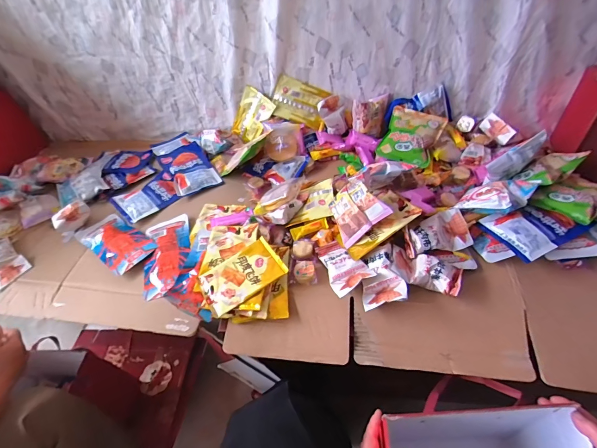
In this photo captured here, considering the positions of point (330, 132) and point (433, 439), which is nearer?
point (433, 439)

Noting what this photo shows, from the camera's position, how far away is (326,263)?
61.8cm

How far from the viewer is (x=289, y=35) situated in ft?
2.545

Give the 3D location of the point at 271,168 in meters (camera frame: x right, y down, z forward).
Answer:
(-0.068, -0.141, 0.831)

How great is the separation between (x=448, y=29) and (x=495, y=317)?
604mm

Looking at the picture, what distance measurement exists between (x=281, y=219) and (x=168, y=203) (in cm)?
31.5

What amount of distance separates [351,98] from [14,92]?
975mm

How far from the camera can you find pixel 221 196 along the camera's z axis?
32.14 inches

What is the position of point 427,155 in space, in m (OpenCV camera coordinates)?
(0.305, -0.161, 0.776)

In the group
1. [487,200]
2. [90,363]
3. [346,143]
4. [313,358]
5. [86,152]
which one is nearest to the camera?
[313,358]

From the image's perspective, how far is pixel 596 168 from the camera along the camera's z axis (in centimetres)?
74.3

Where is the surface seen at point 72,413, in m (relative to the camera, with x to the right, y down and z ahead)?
(-0.385, 0.323, 0.562)

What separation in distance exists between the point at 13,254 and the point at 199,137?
50.4 centimetres

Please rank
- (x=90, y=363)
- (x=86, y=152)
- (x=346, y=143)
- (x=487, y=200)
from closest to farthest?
1. (x=487, y=200)
2. (x=90, y=363)
3. (x=346, y=143)
4. (x=86, y=152)

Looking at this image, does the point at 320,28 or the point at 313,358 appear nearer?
the point at 313,358

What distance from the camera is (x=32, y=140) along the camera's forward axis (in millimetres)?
1027

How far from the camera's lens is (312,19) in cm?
74.7

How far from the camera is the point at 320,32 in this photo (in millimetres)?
763

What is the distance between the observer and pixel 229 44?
80.3 centimetres

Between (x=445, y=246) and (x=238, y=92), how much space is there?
65.5 cm

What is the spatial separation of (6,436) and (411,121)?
95.9cm

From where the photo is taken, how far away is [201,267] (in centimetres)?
64.5

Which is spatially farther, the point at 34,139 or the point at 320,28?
the point at 34,139
